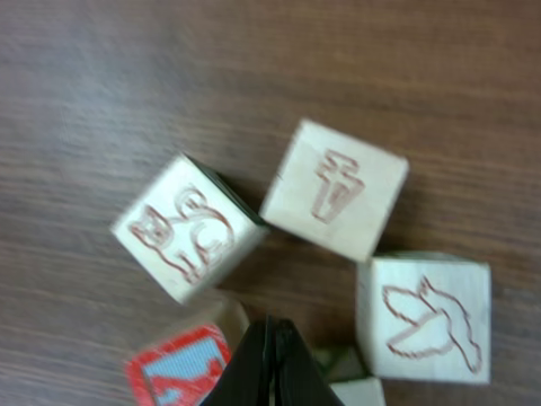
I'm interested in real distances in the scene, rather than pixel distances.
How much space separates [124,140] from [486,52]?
5.17 inches

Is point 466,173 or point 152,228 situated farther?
point 466,173

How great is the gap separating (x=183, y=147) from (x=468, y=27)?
0.108 meters

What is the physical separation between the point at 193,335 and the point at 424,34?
4.85 inches

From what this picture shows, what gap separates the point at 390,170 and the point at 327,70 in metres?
0.052

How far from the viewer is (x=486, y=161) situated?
12.1 centimetres

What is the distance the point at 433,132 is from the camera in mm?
123

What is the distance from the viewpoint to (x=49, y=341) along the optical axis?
0.135m

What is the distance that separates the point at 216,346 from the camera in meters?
0.100

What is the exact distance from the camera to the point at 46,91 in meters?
0.140

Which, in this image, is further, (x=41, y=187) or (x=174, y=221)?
(x=41, y=187)

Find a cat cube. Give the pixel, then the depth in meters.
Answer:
[186,229], 0.100 meters

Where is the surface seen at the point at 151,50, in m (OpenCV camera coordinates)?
(-0.044, -0.057, 0.136)

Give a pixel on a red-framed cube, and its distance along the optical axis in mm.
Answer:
(180,367), 100 mm

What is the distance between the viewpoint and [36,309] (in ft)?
0.446

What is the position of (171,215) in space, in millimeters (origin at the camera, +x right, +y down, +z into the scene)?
(-27, 4, 100)

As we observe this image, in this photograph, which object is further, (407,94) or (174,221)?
(407,94)

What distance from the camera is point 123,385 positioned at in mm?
131

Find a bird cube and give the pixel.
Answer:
(424, 316)

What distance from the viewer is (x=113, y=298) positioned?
133mm
